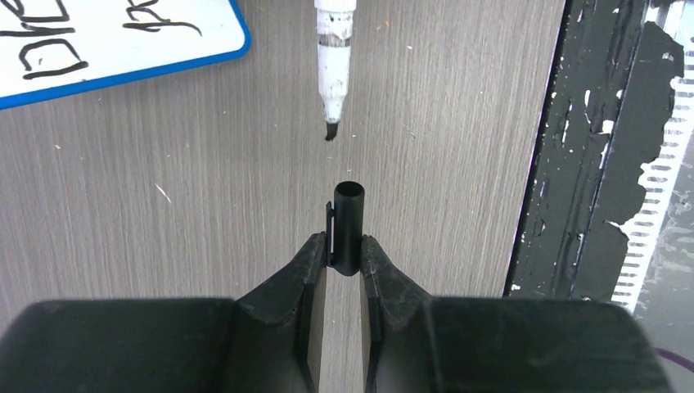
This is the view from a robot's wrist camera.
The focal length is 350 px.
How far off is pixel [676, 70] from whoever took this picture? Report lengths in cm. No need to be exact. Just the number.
31

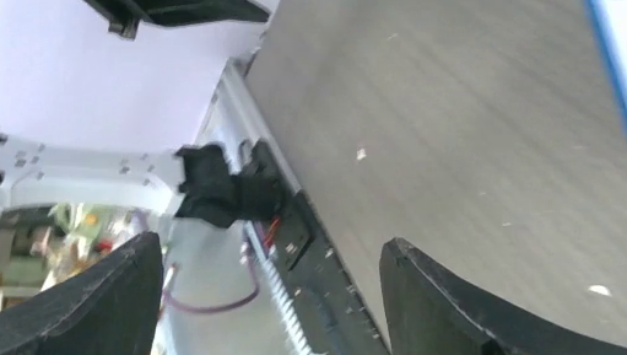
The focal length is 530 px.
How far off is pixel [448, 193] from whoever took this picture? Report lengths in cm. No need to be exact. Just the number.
47

